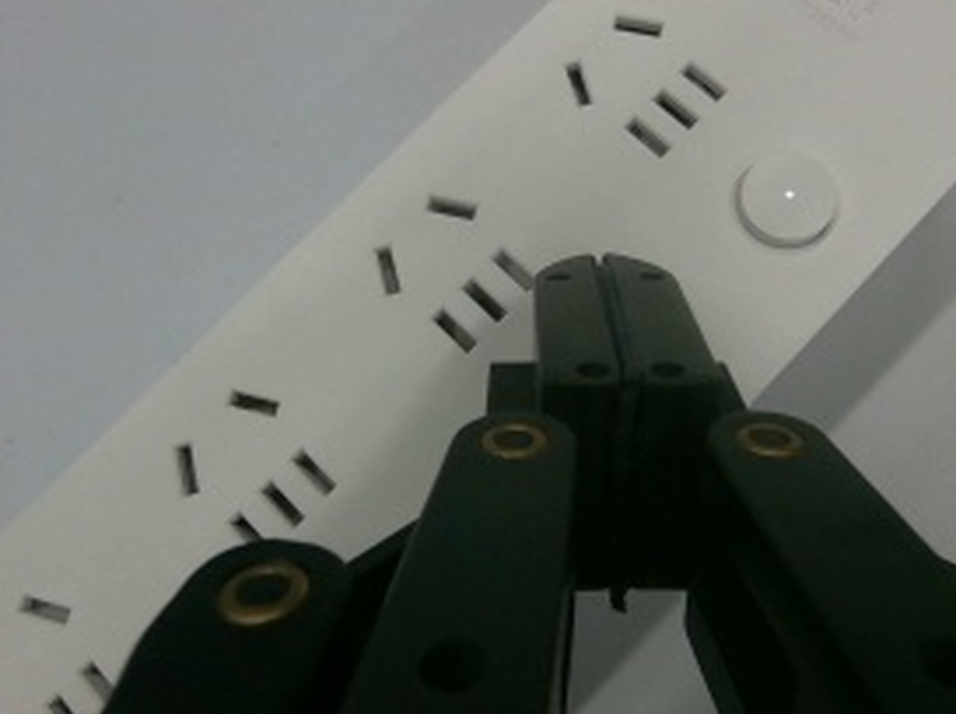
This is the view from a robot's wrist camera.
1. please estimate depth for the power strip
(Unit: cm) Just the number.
11.7
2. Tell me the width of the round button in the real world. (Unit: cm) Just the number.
1.5
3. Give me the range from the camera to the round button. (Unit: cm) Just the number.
11.3
